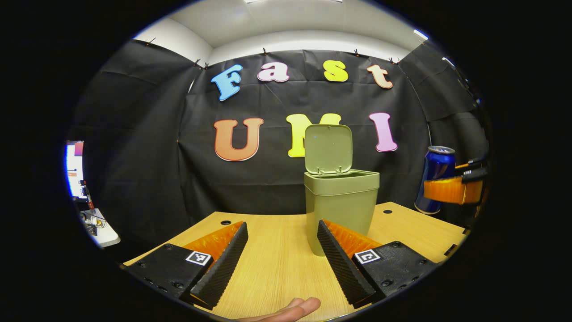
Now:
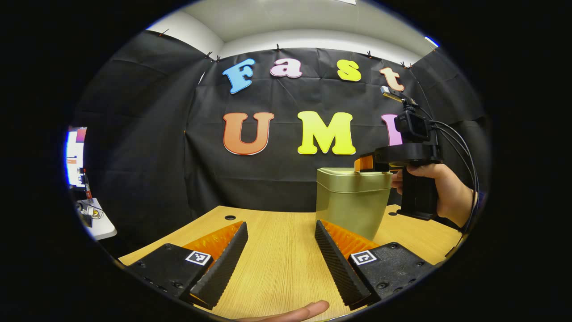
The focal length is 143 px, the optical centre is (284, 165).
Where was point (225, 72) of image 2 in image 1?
[213, 79]
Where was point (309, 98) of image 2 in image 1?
[297, 101]
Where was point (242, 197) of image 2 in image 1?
[236, 202]
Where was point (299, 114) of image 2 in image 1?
[288, 118]
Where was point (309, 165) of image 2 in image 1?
[300, 168]
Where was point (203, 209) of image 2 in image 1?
[200, 216]
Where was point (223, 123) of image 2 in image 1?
[214, 131]
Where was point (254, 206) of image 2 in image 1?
[249, 211]
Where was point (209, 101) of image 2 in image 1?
[200, 109]
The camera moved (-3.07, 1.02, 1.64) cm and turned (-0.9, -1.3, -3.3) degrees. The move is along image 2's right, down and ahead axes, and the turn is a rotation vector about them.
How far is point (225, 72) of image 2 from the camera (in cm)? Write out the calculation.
Same point in image 1: (213, 79)
Lens distortion: too large to triangulate
Depth ≈ 77.6 cm
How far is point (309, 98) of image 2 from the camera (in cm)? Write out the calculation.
Same point in image 1: (297, 101)
Lens distortion: too large to triangulate
Depth ≈ 80.4 cm
